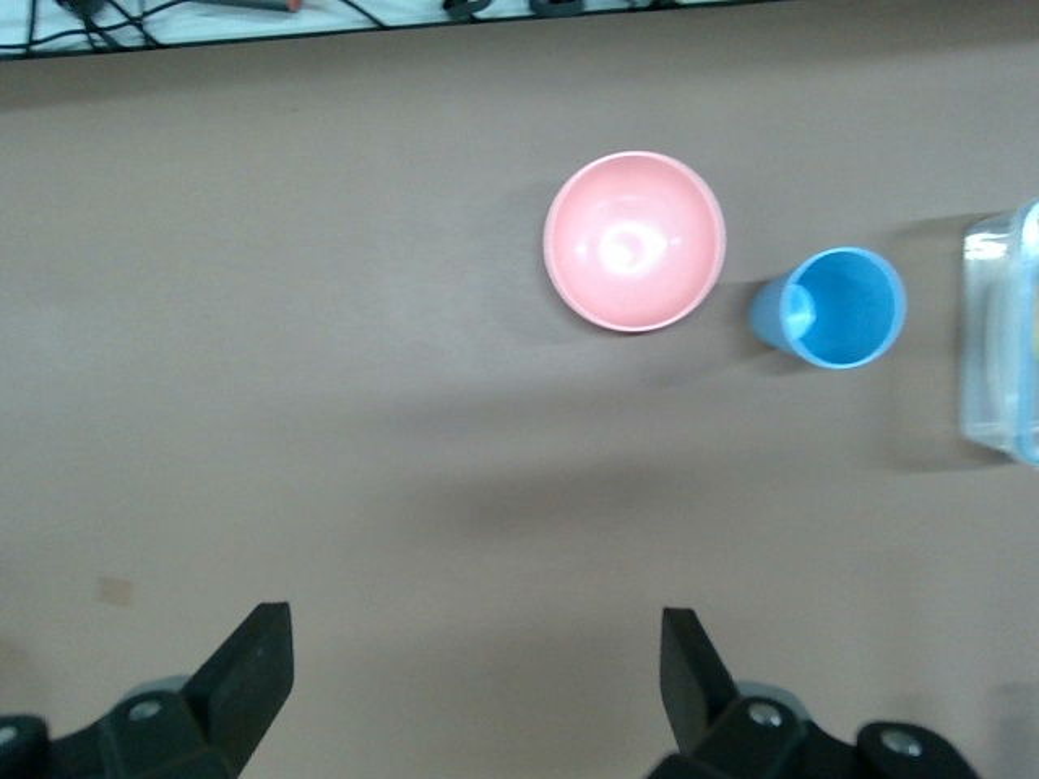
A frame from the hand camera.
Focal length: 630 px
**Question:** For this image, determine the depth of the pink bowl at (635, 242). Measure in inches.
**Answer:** Approx. 20.6in.

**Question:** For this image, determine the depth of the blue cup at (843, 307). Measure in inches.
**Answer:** Approx. 19.4in.

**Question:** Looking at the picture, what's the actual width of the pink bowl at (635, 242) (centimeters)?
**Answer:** Approx. 14.2cm.

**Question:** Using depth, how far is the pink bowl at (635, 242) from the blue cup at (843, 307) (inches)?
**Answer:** Approx. 6.8in.

